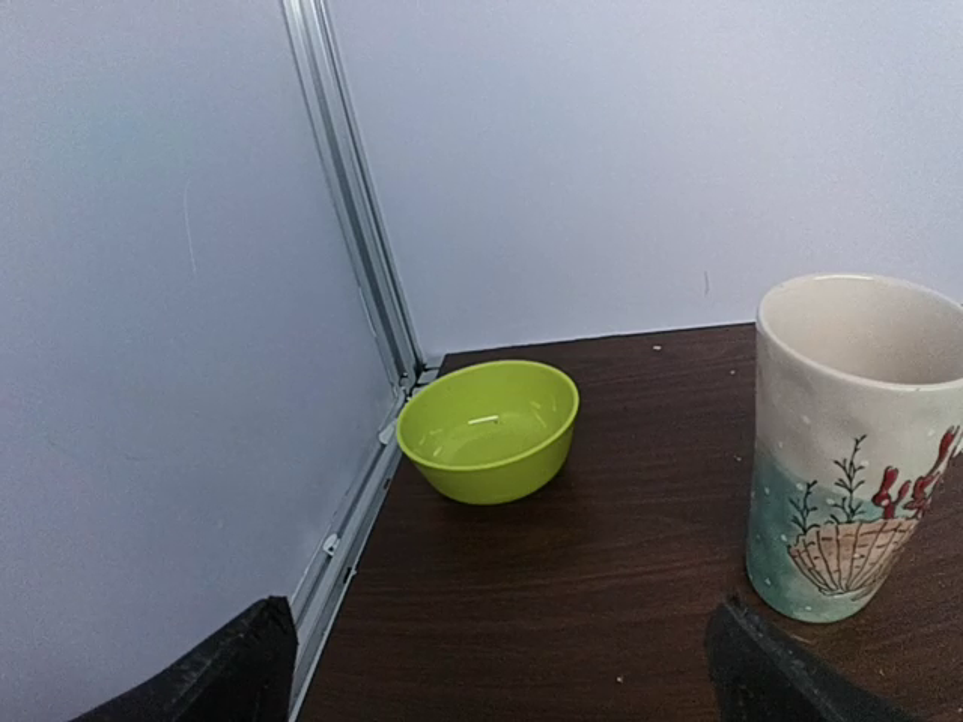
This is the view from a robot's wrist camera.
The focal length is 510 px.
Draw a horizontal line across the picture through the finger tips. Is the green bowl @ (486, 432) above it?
Yes
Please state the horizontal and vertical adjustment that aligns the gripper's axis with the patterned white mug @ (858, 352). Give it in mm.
Right 156 millimetres, up 19 millimetres
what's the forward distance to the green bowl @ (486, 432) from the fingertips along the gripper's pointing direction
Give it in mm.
237 millimetres
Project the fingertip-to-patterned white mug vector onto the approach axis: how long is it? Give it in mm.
111 millimetres
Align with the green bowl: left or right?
Left
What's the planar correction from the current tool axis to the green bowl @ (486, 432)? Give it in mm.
Left 11 millimetres, down 95 millimetres
